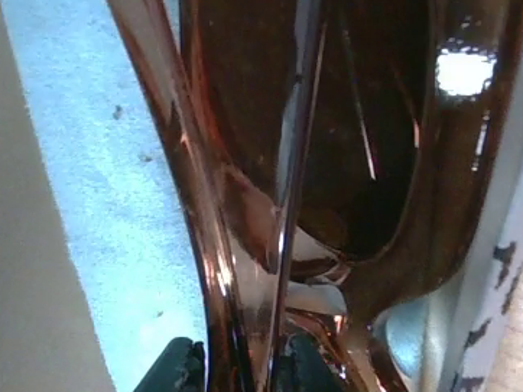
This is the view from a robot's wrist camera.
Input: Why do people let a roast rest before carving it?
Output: Resting helps the meat hold on to more of its juices when it's cut.
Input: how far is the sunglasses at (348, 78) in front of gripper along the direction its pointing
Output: Approximately 1.7 cm.
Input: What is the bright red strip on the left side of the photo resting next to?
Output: The strip on the left is light blue, not red, and it's next to a glossy brown object.
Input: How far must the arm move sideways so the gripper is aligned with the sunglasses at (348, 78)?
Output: Right: 1.7 cm.
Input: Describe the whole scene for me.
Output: A shiny, see-through brown object that looks like a pair of sunglasses fills much of the view, with long thin arms crossing in front of a dark rounded lens. To its left is a pale blue strip with a grayish-brown area beyond it, and a whitish edge with dark marks runs along the lower right. The dark tips of a gripper show at the bottom.
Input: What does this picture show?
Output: It shows a close-up of what looks like glossy brown sunglasses beside a light blue strip, with dark gripper tips at the bottom edge.
